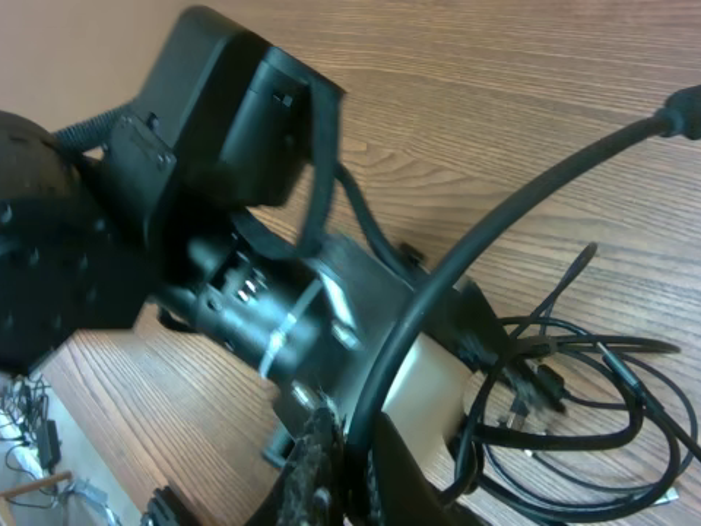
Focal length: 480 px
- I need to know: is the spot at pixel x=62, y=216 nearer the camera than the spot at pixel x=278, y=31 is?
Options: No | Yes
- Yes
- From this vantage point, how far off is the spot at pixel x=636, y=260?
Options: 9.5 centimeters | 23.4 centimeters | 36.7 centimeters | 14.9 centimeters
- 36.7 centimeters
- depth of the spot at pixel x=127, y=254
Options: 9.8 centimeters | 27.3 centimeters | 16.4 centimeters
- 16.4 centimeters
